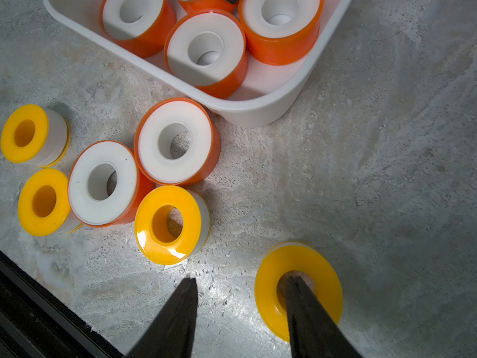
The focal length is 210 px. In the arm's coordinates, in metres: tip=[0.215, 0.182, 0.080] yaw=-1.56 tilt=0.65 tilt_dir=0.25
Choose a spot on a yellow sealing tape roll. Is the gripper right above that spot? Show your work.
Yellow sealing tape roll: at (35, 133)
Spot straight below the gripper: (254, 253)
Error right in the image ≈ -0.215 m
Error up in the image ≈ 0.100 m
Image right, in the arm's axes = (cos(yaw), sin(yaw)) = (cos(-1.56), sin(-1.56)) = (0.011, -1.000)
Image up, in the arm's axes = (-sin(yaw), cos(yaw)) = (1.000, 0.011)
Move = error right × image right + error up × image up = -0.215 × (0.011, -1.000) + 0.100 × (1.000, 0.011) = (0.098, 0.216) m
Target = tip + move = (0.215, 0.182) + (0.098, 0.216) = (0.313, 0.398) m
Length of the move = √(0.098² + 0.216²) = 0.237 m
Lined up (within 0.02 m)? 0.237 ≥ 0.02, so no
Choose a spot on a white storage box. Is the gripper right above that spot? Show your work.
White storage box: at (263, 99)
Spot straight below the gripper: (254, 253)
Error right in the image ≈ 0.012 m
Error up in the image ≈ 0.092 m
Image right, in the arm's axes = (cos(yaw), sin(yaw)) = (cos(-1.56), sin(-1.56)) = (0.011, -1.000)
Image up, in the arm's axes = (-sin(yaw), cos(yaw)) = (1.000, 0.011)
Move = error right × image right + error up × image up = 0.012 × (0.011, -1.000) + 0.092 × (1.000, 0.011) = (0.092, -0.011) m
Target = tip + move = (0.215, 0.182) + (0.092, -0.011) = (0.307, 0.171) m
Length of the move = √(0.092² + (-0.011)²) = 0.093 m
Lined up (within 0.02 m)? 0.093 ≥ 0.02, so no
